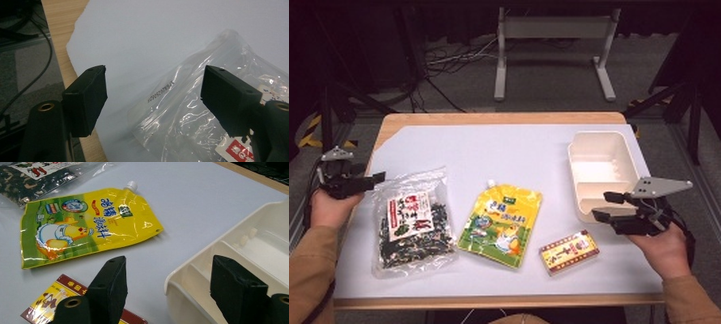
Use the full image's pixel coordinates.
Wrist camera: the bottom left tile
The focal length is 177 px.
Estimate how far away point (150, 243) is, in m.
0.273
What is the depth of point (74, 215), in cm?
28.5
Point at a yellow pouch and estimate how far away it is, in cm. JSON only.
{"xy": [88, 223], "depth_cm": 27.7}
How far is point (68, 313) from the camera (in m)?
0.060
